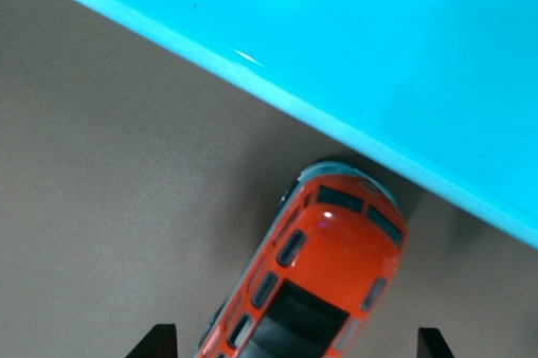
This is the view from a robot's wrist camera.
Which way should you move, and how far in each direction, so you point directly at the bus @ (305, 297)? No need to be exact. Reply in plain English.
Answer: 0 cm to the right and 2 cm up in the end effector's frame.
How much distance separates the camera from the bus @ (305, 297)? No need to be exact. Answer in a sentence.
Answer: That's 14 cm.
